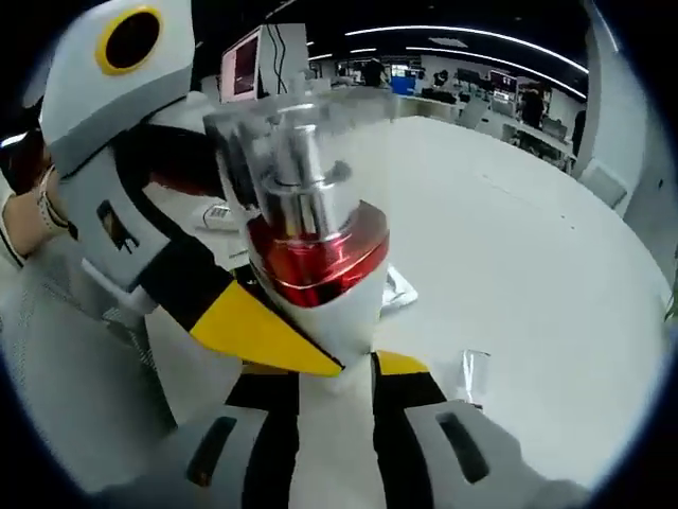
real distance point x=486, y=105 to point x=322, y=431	2.120 meters.
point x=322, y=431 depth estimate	0.117 meters.
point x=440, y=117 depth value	2.158 meters.
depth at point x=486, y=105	1.201 meters.
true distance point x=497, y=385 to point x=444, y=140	0.665 meters.
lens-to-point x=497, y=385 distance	0.120 meters.
